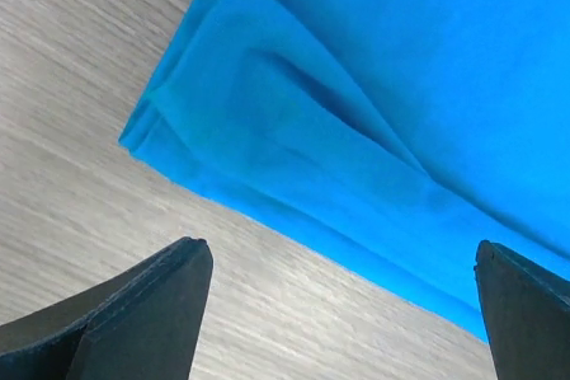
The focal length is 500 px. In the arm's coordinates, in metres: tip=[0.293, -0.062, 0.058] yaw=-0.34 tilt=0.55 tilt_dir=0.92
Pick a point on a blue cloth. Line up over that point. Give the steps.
Blue cloth: at (406, 75)
Where the gripper would land: (321, 202)
Error right in the image: about 0.032 m
Error up in the image: about 0.046 m
Image right, in the arm's axes = (cos(yaw), sin(yaw)) = (cos(-0.34), sin(-0.34)) = (0.943, -0.333)
Image up, in the arm's axes = (-sin(yaw), cos(yaw)) = (0.333, 0.943)
Move = error right * image right + error up * image up = 0.032 * (0.943, -0.333) + 0.046 * (0.333, 0.943) = (0.045, 0.033) m
Target = tip + move = (0.293, -0.062) + (0.045, 0.033) = (0.338, -0.029) m
Length of the move = sqrt(0.045^2 + 0.033^2) = 0.056 m
Lined up before the move (within 0.02 m)? 0.056 >= 0.02, so no
